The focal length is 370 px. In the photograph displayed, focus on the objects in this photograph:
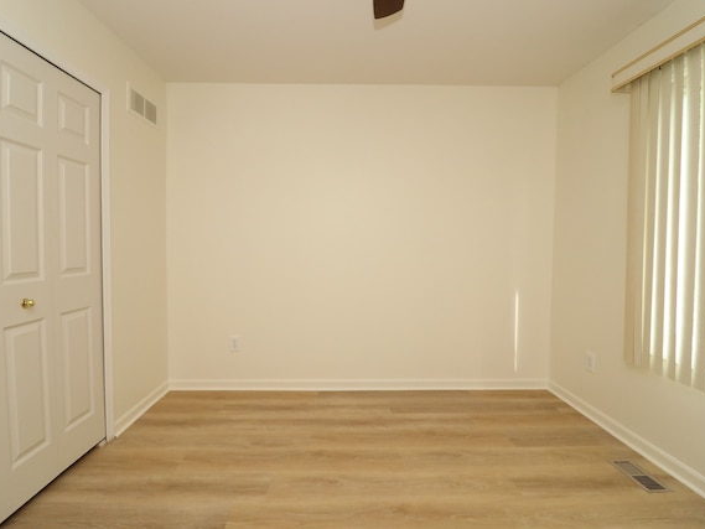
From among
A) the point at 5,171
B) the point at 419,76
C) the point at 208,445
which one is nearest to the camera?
the point at 5,171

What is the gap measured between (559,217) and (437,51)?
1.72 metres

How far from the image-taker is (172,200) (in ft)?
10.4

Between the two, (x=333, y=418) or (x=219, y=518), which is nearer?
(x=219, y=518)

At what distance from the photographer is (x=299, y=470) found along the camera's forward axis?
82.0 inches

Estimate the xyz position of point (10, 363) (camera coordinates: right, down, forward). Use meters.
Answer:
(-1.57, 0.45, 1.66)

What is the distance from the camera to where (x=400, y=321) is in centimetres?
330

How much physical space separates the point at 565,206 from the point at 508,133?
795 millimetres

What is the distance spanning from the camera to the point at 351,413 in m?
2.82

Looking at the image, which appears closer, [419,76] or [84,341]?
[84,341]

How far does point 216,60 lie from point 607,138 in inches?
114

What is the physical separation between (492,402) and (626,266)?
142 cm

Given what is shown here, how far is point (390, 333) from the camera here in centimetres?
330

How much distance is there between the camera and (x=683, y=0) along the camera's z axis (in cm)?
207

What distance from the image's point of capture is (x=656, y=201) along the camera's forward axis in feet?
7.21

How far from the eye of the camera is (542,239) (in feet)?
10.9

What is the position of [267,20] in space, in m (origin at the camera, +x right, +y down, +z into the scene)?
(-0.53, -1.51, 2.27)

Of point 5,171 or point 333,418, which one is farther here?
point 333,418

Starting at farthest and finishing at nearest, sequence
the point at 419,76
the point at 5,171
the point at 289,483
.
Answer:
the point at 419,76, the point at 289,483, the point at 5,171

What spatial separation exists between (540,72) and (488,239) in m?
1.39

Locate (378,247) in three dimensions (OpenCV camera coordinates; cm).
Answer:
(23, -15, 327)

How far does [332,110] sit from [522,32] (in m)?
1.50

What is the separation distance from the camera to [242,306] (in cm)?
323
